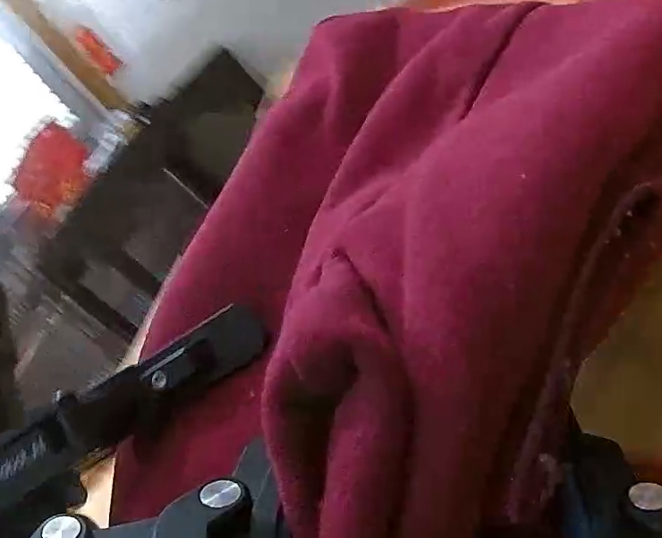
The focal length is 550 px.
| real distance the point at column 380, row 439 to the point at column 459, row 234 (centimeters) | 3.4 |
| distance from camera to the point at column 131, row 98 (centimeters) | 243.1 |
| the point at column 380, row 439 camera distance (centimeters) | 7.7 |
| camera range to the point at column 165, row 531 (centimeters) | 7.5 |
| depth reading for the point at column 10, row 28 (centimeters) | 214.7 |
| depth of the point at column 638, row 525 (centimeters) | 6.7 |
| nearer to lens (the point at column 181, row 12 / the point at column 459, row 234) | point at column 459, row 234 |
